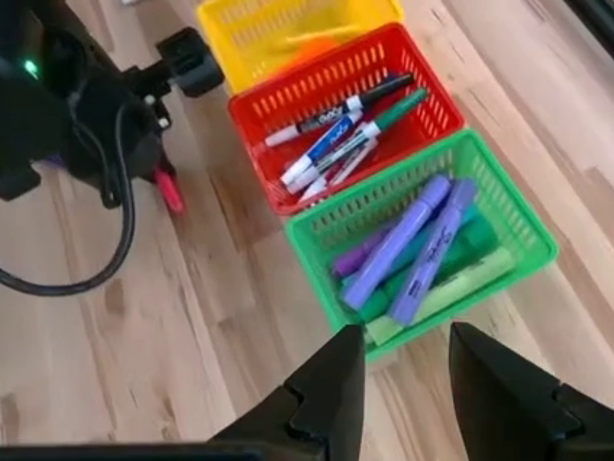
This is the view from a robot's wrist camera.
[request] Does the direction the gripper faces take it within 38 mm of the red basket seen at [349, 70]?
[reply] no
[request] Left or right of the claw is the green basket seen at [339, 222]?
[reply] From the hand's current position, the green basket seen at [339, 222] is to the left.
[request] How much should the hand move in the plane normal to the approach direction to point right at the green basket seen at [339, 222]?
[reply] To center the green basket seen at [339, 222] on the tool axis, the gripper moves 31 mm left and 41 mm down.
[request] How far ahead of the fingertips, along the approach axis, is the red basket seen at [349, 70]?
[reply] The forward offset of the red basket seen at [349, 70] from the gripper's fingertips along the tool axis is 322 mm.
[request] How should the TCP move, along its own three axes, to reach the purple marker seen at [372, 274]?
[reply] The fingertips will meet the purple marker seen at [372, 274] after a gripper-frame move of 6 mm left, 70 mm down and 210 mm forward.
